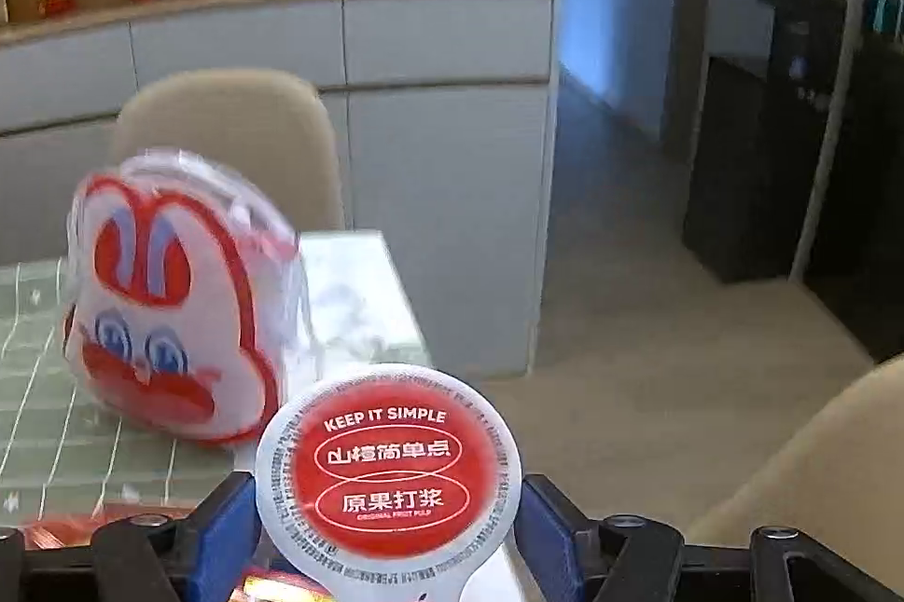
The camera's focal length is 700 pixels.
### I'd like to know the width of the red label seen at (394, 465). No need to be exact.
The span of the red label seen at (394, 465) from edge to edge is 4 cm.

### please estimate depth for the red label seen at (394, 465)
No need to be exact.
The camera sees the red label seen at (394, 465) at a depth of 14 cm.

